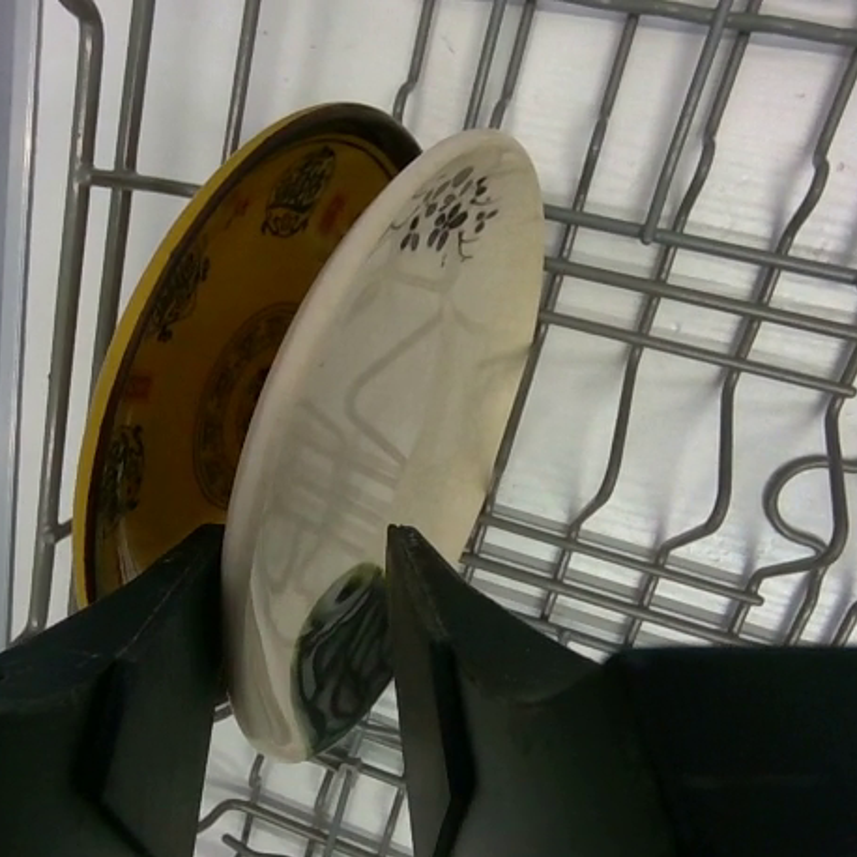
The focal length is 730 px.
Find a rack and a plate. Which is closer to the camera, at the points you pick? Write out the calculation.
Rack: at (599, 590), depth ≈ 24.5 cm
Plate: at (388, 397), depth ≈ 17.1 cm
Comparison: 17.1 < 24.5
Answer: plate
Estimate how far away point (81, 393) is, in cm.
28.7
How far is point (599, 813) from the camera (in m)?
0.040
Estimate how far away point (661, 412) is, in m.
0.224
